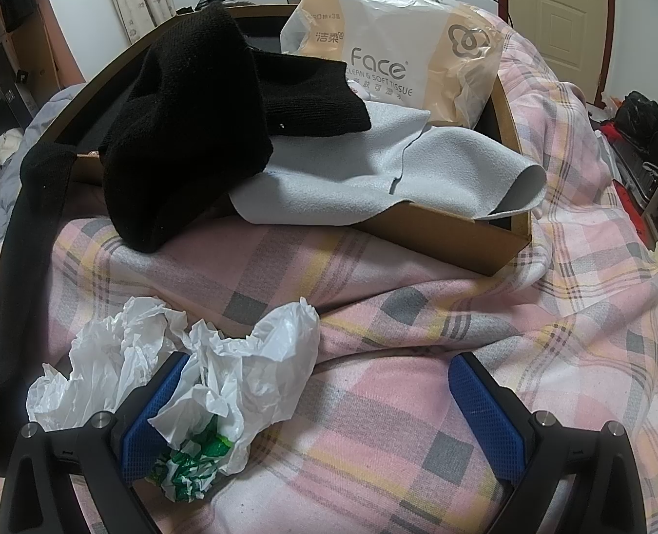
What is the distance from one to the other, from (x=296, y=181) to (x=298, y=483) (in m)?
0.10

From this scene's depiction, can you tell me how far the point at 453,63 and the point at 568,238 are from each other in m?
0.14

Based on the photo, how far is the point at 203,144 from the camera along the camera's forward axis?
0.08 m

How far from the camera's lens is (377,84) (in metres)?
0.15

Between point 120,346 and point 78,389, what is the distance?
0.084 feet

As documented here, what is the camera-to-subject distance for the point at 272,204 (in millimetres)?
98

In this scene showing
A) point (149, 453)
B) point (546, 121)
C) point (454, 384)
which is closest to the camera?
point (149, 453)

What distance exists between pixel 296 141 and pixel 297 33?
0.11 meters

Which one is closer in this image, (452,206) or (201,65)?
(201,65)

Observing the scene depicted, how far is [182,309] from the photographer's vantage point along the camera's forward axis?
10.2cm

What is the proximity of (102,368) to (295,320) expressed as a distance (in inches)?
3.04

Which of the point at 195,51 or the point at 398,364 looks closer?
the point at 195,51

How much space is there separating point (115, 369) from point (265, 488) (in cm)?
6.7

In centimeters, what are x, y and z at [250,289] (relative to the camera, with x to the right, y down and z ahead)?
(-2.7, 0.8, 10.0)

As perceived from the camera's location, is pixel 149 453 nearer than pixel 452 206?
Yes

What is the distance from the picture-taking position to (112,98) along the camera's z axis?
18.8cm

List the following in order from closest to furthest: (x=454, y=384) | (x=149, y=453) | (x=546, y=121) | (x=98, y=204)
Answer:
(x=149, y=453) → (x=454, y=384) → (x=98, y=204) → (x=546, y=121)

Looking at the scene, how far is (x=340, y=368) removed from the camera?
0.10 m

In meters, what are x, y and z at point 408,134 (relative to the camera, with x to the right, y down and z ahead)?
(0.033, -0.055, 0.114)

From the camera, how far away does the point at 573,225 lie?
0.17 meters

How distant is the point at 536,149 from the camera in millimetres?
158

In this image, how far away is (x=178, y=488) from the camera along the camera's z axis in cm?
6.5

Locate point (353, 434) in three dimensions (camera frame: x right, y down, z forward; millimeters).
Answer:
(8, 51, 81)
